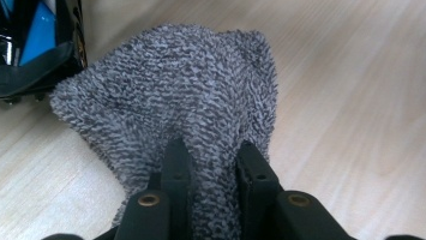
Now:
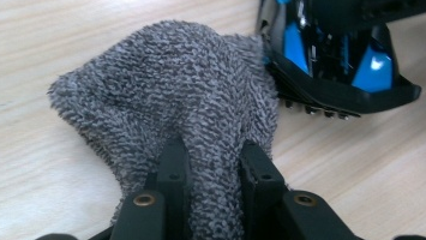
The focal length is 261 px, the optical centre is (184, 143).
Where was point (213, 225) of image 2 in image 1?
moved
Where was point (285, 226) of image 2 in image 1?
on the gripper
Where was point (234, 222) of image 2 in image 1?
moved
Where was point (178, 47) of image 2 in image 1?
moved
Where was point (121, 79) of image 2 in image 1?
moved
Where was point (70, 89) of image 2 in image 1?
moved
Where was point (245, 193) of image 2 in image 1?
on the gripper
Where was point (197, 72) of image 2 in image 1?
moved
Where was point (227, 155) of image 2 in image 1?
moved
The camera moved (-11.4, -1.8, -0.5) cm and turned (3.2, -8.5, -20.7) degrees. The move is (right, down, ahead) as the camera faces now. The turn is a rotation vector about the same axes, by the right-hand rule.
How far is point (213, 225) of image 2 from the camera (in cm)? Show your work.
In image 1: it moved, so can't triangulate
Estimated depth ≈ 7.4 cm
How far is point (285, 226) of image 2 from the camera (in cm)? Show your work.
In image 1: it moves with the camera, so can't triangulate
Estimated depth ≈ 6.5 cm
